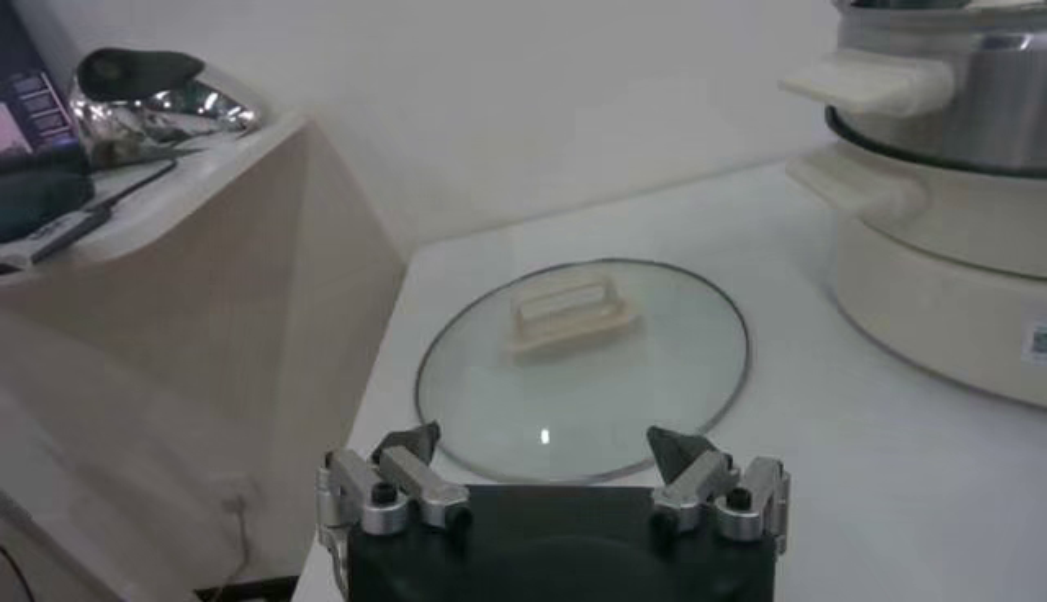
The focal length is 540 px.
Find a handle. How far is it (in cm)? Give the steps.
Location: (867, 82)
Edges: (793, 74), (954, 94)
Apparent size = √((954 - 793)² + (94 - 74)²) = 162 px
Physical size ≈ 8.3 cm
Depth = focal length · physical size / apparent size = 540 · 8.3 / 162 = 27.7 cm
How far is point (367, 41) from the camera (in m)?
0.608
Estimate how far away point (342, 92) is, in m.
0.637
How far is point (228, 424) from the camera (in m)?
0.913
